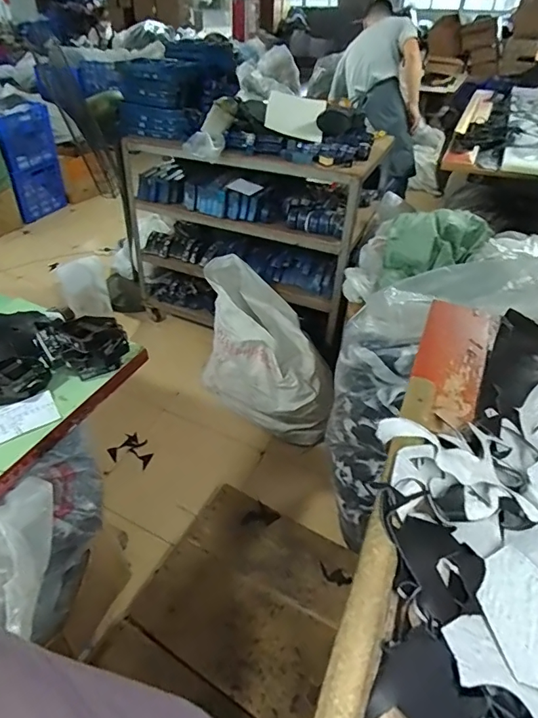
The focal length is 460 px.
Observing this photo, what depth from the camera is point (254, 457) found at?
189.2 cm

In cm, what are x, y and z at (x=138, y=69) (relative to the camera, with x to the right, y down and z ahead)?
(-52.4, -116.6, 171.2)

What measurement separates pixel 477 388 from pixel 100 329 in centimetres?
83.5

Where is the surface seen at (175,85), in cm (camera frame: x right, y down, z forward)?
(-39.7, -116.2, 182.6)

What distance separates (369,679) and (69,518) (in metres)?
0.769

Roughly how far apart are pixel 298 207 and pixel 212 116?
52.1cm

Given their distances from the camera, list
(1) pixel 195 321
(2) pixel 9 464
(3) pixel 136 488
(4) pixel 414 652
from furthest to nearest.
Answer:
(1) pixel 195 321 → (3) pixel 136 488 → (2) pixel 9 464 → (4) pixel 414 652

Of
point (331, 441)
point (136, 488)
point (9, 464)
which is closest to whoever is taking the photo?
point (9, 464)

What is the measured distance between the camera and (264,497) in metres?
1.900

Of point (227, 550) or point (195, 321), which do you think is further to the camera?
point (195, 321)

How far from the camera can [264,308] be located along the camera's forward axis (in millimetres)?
2025

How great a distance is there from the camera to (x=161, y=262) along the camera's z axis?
7.779 feet

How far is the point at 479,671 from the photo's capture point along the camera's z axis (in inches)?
18.60

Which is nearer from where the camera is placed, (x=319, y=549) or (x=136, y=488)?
(x=319, y=549)

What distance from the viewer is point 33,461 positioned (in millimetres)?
972

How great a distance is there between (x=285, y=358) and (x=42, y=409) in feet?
3.474

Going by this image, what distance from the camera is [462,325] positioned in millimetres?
925

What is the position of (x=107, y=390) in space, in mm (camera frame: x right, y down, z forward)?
(-409, 77, 1138)

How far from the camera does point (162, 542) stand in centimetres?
164.6

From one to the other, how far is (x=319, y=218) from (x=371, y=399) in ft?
2.973

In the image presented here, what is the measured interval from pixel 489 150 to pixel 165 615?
1.997 metres

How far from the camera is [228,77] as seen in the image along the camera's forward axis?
1.929 metres

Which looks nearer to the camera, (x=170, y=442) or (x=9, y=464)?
(x=9, y=464)
